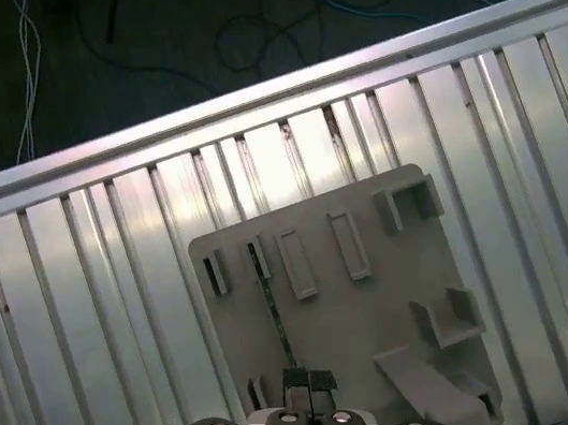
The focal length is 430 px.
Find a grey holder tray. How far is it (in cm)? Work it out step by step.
Position in the image: (355, 269)
Edges: (233, 378), (472, 295)
Apparent size = sqrt((472 - 233)^2 + (378 - 295)^2) = 253 px
Real size: about 19.9 cm
Depth = focal length * real size / apparent size = 430 * 19.9 / 253 = 33.8 cm
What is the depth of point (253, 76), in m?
1.19
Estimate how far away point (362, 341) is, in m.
0.35
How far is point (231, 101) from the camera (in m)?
0.37
